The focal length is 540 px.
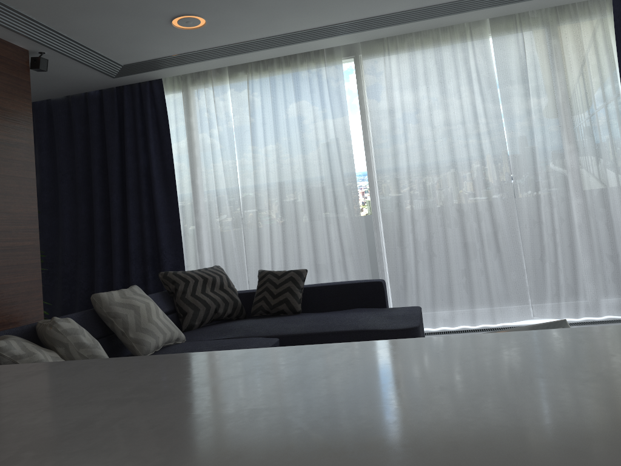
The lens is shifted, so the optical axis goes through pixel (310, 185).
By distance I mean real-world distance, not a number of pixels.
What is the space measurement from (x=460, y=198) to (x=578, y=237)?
3.20 feet

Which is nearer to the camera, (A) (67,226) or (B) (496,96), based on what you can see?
(B) (496,96)

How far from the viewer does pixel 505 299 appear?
4.39 metres

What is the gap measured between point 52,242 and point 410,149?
3629mm

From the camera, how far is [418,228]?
462cm

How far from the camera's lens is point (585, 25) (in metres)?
4.45

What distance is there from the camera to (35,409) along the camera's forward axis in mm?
418

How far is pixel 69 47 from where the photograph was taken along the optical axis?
418 centimetres

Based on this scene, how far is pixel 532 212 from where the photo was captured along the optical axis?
4.40 meters

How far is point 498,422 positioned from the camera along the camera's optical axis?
0.29 m

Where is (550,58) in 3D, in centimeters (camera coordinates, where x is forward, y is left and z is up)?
(442, -198, 104)

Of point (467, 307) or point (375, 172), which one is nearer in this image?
point (467, 307)

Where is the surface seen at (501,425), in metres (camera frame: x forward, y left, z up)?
(0.29, -0.10, -0.13)

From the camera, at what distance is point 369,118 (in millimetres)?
4758

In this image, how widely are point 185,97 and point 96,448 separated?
5079 mm

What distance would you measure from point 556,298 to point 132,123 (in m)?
4.13

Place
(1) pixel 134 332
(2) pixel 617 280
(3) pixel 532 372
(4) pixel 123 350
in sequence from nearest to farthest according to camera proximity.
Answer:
1. (3) pixel 532 372
2. (1) pixel 134 332
3. (4) pixel 123 350
4. (2) pixel 617 280

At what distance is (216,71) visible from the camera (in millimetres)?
5167

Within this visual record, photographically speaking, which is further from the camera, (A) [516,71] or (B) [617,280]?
(A) [516,71]

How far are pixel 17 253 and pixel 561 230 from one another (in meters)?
4.17

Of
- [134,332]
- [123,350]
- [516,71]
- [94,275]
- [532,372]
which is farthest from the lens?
[94,275]

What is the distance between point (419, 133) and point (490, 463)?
4.48m

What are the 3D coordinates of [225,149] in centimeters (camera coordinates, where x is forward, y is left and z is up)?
(510, 81, 34)
